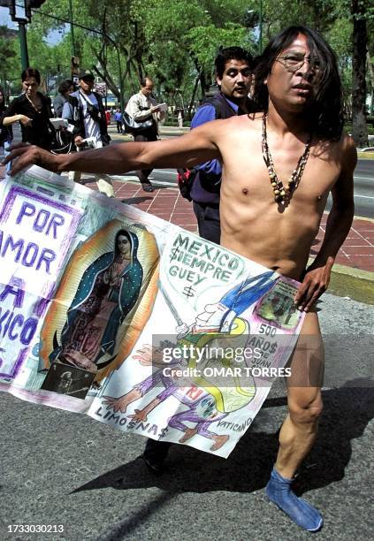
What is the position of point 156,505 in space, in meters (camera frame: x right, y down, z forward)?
(-0.12, 0.94, 2.34)

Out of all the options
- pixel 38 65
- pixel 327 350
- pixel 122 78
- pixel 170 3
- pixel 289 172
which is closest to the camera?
pixel 289 172

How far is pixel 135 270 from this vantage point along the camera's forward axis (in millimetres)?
2246

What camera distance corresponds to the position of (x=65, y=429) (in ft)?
9.47

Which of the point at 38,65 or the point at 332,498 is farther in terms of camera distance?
the point at 38,65

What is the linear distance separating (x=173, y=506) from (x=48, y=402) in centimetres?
66

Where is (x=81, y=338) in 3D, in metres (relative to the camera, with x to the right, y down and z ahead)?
(-0.41, 0.26, 2.24)

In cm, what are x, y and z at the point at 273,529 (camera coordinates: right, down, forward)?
(33, 98, 220)

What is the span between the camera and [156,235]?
223 centimetres

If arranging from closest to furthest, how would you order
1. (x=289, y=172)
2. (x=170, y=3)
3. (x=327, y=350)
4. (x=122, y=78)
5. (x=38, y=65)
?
(x=289, y=172), (x=327, y=350), (x=170, y=3), (x=122, y=78), (x=38, y=65)

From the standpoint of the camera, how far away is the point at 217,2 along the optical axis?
3875cm

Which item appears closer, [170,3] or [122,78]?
[170,3]

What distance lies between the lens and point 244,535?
2164mm

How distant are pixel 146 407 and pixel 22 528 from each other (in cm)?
63

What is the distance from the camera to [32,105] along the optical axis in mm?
6879

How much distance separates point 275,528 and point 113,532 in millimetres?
612

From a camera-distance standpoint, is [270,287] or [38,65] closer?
[270,287]

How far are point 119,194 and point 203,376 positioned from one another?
810cm

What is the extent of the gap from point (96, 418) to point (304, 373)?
0.83 meters

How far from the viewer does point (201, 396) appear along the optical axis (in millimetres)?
2266

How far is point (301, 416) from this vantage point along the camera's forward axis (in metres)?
2.24

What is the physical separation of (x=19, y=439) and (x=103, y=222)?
124 centimetres

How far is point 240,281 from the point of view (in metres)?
2.18
